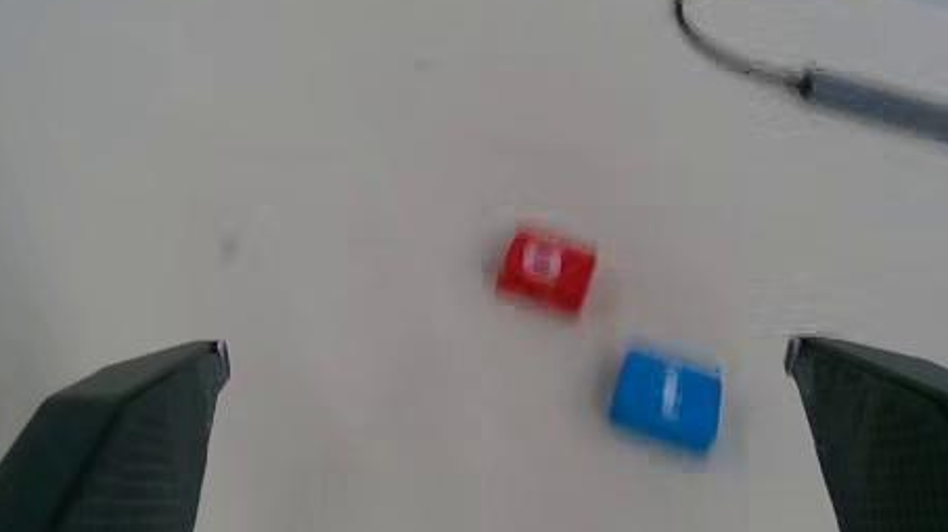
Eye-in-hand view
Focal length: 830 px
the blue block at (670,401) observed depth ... 26.3 cm.
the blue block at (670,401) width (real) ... 3.4 cm.
